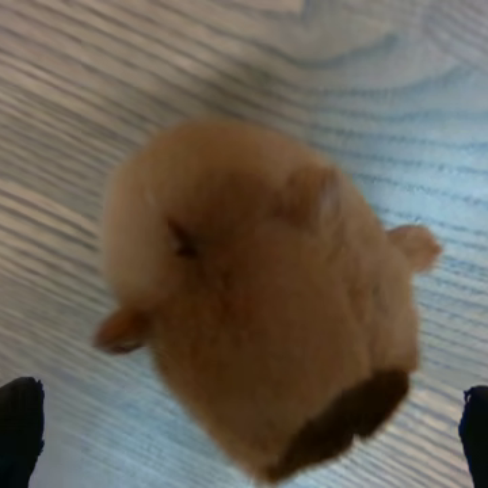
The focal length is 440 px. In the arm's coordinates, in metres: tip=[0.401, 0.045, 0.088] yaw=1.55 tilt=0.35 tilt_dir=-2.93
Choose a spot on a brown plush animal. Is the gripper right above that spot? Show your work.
Brown plush animal: pixel (259, 271)
Where the gripper would land: (252, 401)
Gap right in the picture ≈ 0.001 m
Gap up in the picture ≈ 0.029 m
Picture right, in the arm's axes = (cos(yaw), sin(yaw)) = (cos(1.55), sin(1.55)) = (0.021, 1.000)
Picture up, in the arm's axes = (-sin(yaw), cos(yaw)) = (-1.000, 0.021)
Move = gap right * picture right + gap up * picture up = 0.001 * (0.021, 1.000) + 0.029 * (-1.000, 0.021) = (-0.029, 0.002) m
New position = tip + move = (0.401, 0.045) + (-0.029, 0.002) = (0.372, 0.047) m
Length of the move = sqrt((-0.029)^2 + 0.002^2) = 0.029 m
Lined up (within 0.02 m)? 0.029 >= 0.02, so no
